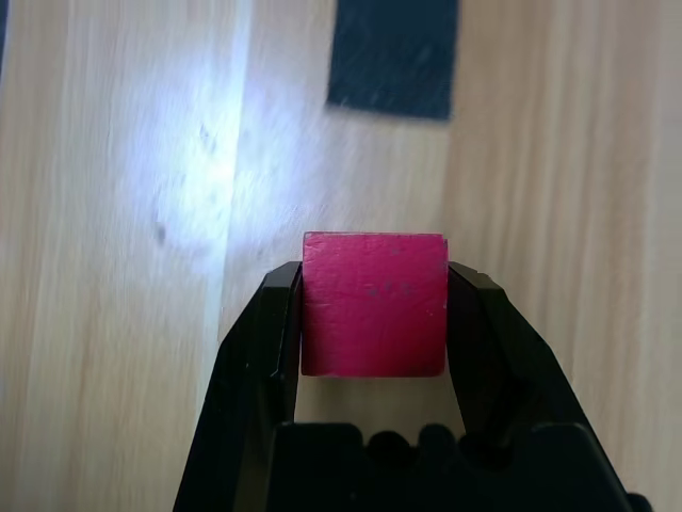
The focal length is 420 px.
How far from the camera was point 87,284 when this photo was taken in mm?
158

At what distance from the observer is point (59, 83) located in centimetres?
16.2

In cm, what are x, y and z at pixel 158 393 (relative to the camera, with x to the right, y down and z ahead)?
(-6.6, 5.1, 15.5)

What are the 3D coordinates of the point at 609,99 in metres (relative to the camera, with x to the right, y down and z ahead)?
(0.108, -0.062, 0.164)

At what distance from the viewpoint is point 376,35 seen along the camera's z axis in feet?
0.54

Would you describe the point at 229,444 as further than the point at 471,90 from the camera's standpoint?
No

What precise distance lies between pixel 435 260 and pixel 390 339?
25mm

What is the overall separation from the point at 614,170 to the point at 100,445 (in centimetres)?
22.2

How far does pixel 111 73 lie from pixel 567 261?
0.627 ft

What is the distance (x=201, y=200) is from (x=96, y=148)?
0.148 ft

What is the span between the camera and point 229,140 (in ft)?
0.54

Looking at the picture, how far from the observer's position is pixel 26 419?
15.5 centimetres

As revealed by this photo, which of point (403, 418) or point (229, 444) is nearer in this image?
point (229, 444)

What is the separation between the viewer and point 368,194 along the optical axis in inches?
6.45

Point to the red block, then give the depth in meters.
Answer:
(374, 319), 0.118 meters

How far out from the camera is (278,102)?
0.540ft

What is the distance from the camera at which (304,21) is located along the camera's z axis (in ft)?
0.54
